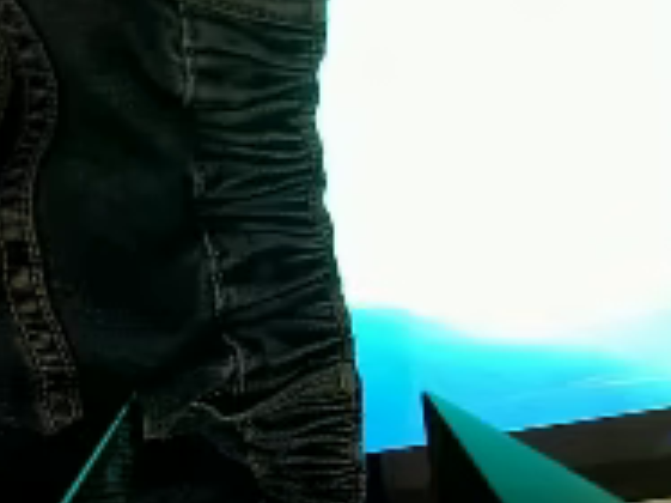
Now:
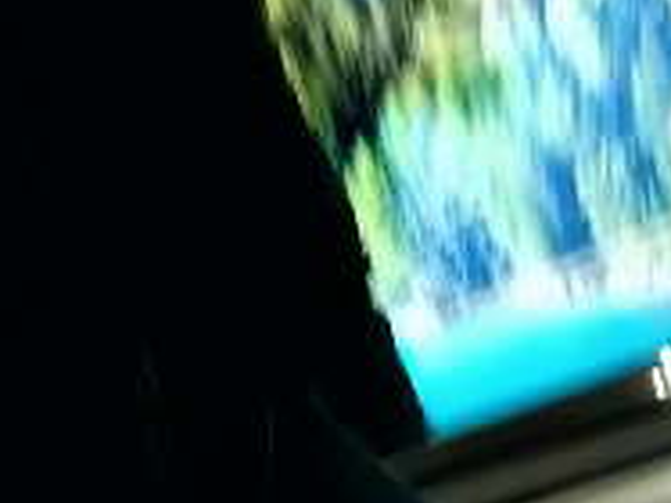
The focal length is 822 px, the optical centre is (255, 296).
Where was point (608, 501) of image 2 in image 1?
out of view
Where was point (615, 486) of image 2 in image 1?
out of view
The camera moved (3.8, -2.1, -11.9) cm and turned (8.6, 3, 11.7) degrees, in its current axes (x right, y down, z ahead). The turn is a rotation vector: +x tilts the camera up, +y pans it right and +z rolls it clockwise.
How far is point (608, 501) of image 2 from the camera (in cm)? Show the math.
Match in image 1: out of view, so can't triangulate
Depth by eye ≈ 43.9 cm
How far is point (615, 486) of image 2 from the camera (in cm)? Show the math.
Match in image 1: out of view, so can't triangulate
Depth by eye ≈ 43.7 cm
